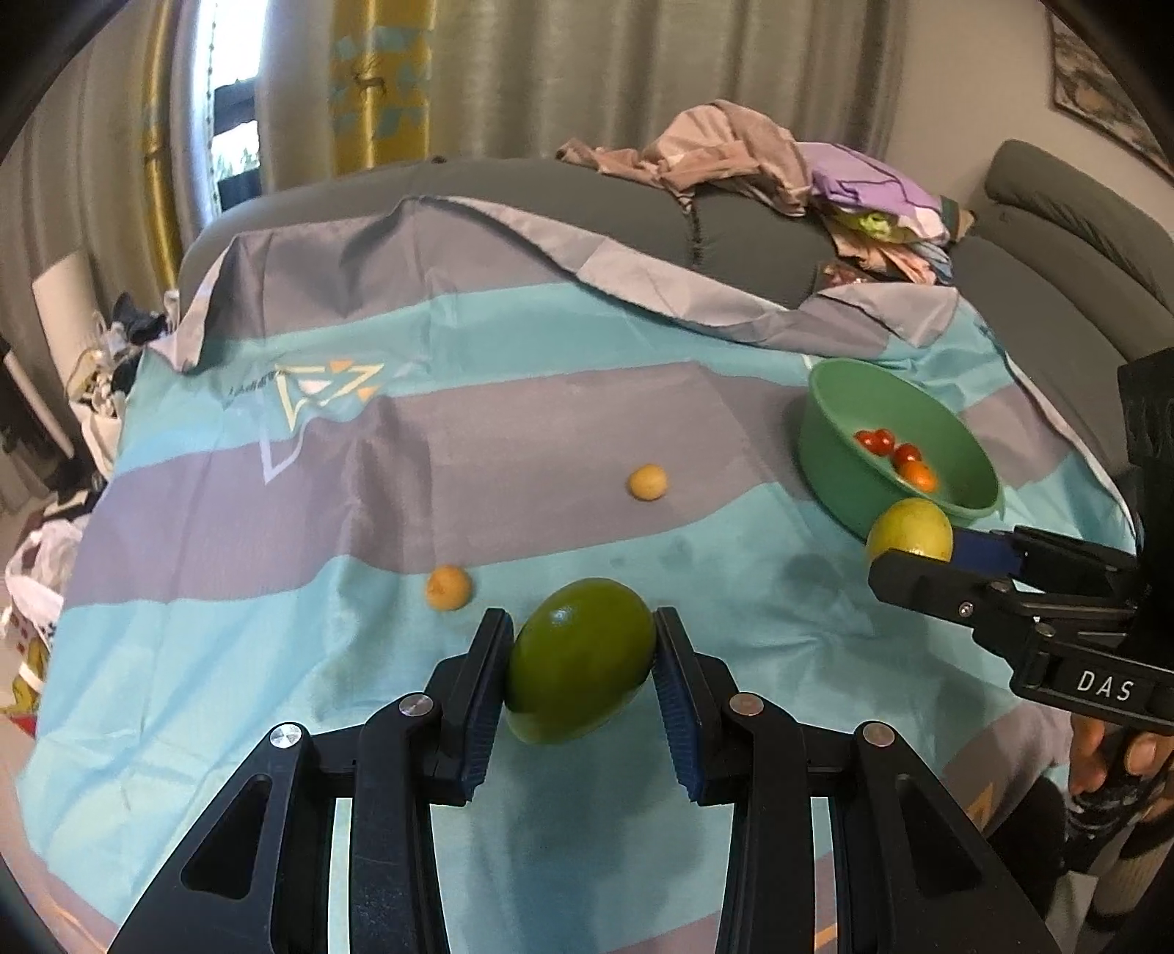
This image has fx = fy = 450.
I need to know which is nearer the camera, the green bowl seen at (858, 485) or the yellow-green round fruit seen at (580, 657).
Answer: the yellow-green round fruit
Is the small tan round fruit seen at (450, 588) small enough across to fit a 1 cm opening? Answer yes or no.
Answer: no
